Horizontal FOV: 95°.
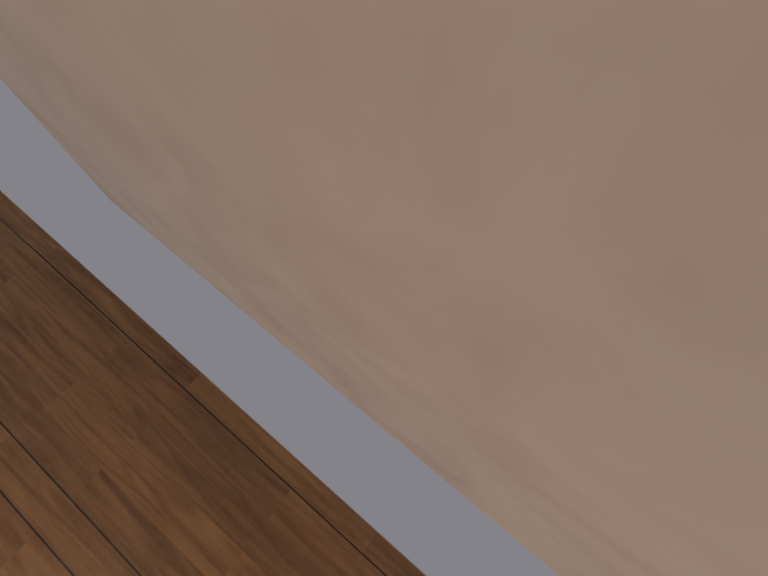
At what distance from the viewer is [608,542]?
0.675 m

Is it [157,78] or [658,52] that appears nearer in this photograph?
[658,52]

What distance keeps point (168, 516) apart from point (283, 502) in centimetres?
42.7

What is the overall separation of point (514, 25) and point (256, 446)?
1647 mm

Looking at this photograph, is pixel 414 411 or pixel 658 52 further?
pixel 414 411

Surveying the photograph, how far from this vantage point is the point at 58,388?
1488 millimetres

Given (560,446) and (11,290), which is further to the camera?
(11,290)

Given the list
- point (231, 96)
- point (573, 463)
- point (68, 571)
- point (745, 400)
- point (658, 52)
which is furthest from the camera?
point (68, 571)

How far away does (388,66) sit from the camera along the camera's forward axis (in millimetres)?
230

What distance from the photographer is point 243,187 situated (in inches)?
21.41

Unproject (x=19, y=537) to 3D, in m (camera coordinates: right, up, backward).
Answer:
(-1.316, -0.901, -1.273)

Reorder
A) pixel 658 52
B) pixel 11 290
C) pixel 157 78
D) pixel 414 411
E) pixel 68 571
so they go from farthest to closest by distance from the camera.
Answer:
pixel 11 290
pixel 68 571
pixel 414 411
pixel 157 78
pixel 658 52

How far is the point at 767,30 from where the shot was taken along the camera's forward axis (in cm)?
12.4

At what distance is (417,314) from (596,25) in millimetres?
361

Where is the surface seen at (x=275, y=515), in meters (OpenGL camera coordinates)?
(-0.428, -0.897, -1.390)

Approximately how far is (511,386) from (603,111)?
14.09 inches

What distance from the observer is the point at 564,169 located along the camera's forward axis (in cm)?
20.5

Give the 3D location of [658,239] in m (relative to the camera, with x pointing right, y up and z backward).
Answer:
(0.156, 0.028, -0.200)

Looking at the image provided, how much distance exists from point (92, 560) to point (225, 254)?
1262 mm

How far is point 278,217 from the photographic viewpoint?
542mm

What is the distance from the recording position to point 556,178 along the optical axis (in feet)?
0.697

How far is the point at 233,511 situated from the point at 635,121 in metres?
1.697

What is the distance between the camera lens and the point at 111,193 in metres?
1.650
